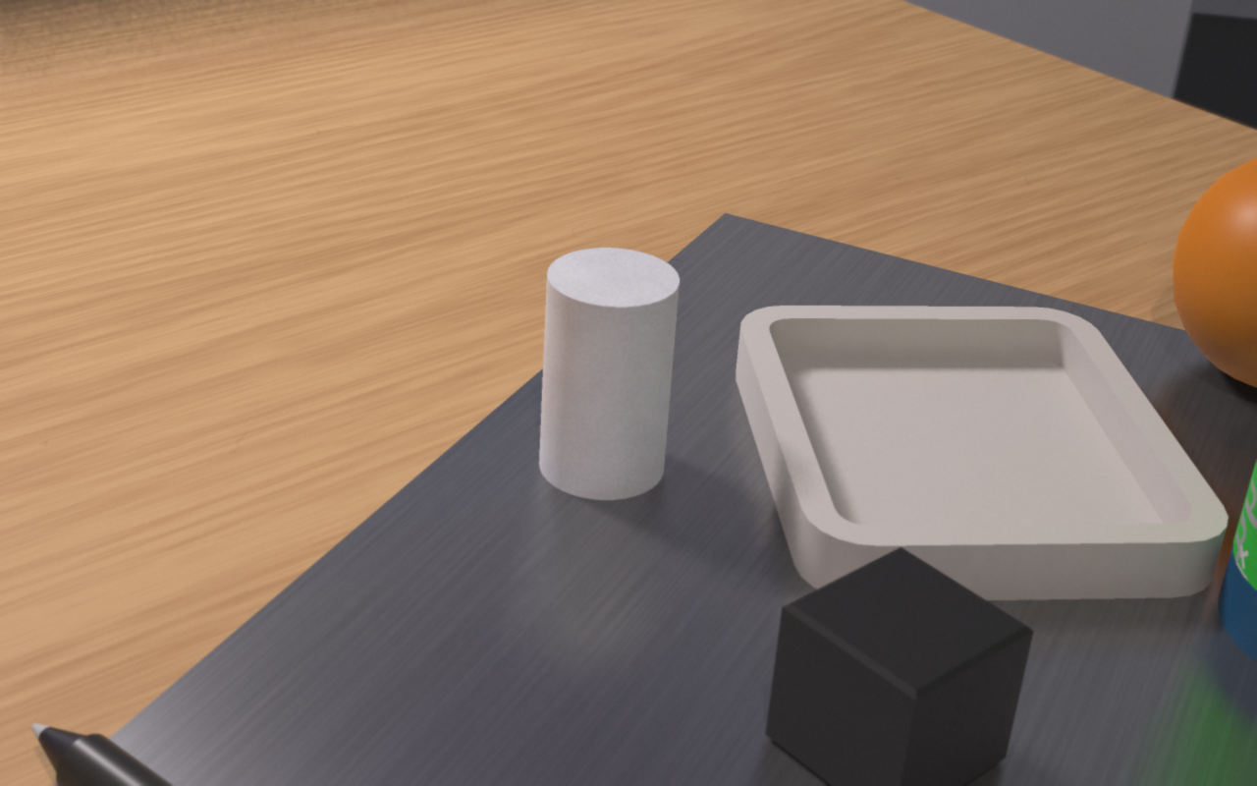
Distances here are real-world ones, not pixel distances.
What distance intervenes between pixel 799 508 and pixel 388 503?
93 mm

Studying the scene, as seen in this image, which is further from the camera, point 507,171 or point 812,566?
point 507,171

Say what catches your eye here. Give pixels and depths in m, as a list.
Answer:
- cube [897,677]: 0.300 m

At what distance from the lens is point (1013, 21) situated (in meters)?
1.84

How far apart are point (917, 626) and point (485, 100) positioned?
1.182 feet

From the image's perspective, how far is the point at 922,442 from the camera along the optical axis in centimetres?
42.6

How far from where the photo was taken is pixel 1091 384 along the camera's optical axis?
1.458 feet

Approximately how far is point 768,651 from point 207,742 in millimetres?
112

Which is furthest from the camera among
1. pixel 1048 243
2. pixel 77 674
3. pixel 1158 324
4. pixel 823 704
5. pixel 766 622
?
pixel 1048 243

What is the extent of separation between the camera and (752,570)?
0.38m

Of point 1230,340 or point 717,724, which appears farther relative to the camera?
point 1230,340

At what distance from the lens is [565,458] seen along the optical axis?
399mm

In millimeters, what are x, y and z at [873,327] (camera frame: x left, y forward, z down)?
(-64, 458, -17)

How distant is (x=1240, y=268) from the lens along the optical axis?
43.5 centimetres

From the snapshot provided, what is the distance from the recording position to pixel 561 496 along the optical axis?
0.40 meters

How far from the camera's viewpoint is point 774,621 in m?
0.36

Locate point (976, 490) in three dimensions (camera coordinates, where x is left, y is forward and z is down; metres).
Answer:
(-0.082, 0.409, 0.023)

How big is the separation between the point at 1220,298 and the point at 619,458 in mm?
164
